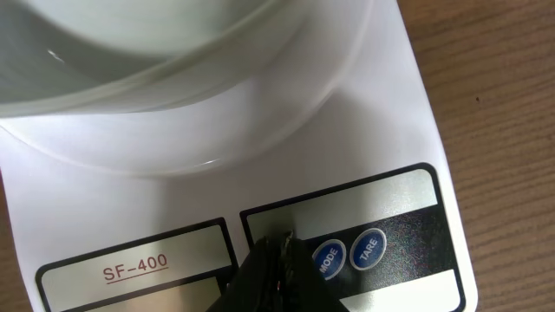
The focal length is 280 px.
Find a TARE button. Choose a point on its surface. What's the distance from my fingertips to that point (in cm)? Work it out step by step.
Where the fingertips would meet: pixel (277, 255), depth ≈ 9.5 cm
TARE button: pixel (370, 242), depth ≈ 9.7 cm
Forward = object depth − fingertip depth = 9.7 − 9.5 = 0.2 cm
Right of the fingertips ≈ 3.2 cm
Down from the fingertips ≈ -0.4 cm
Total distance = √(forward² + right² + down²) = √(0.2² + 3.2² + (-0.4)²) = 3.2 cm
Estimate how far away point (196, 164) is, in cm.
9.4
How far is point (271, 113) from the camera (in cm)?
9.5
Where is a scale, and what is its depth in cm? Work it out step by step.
Pixel: (133, 241)
Edges: (17, 254), (443, 151)
Span in the image = √((443 − 17)² + (254 − 151)²) = 438 px
Real span ≈ 15.0 cm
Depth = focal length × real span ÷ span in the image = 280 × 15.0 ÷ 438 = 9.6 cm
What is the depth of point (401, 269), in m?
0.10
